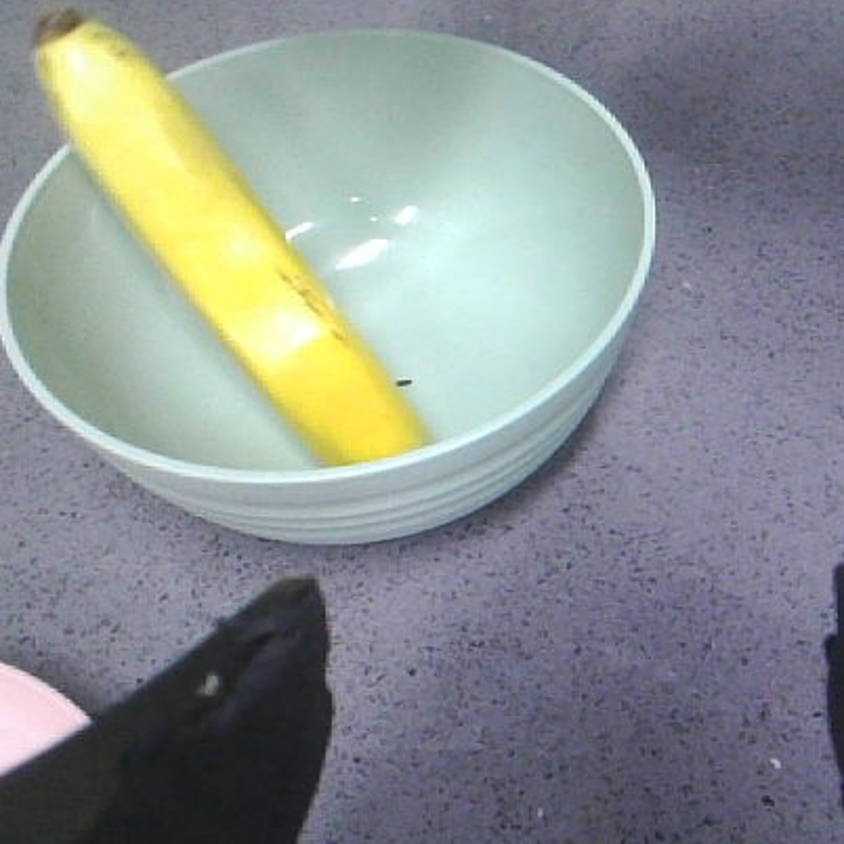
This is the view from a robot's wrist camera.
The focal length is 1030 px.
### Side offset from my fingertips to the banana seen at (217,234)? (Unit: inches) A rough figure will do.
left by 4 inches

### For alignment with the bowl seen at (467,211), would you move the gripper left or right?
left

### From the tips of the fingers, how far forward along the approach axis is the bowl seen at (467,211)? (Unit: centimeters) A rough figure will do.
31 centimeters

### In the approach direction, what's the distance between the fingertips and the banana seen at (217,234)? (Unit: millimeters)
206 millimeters

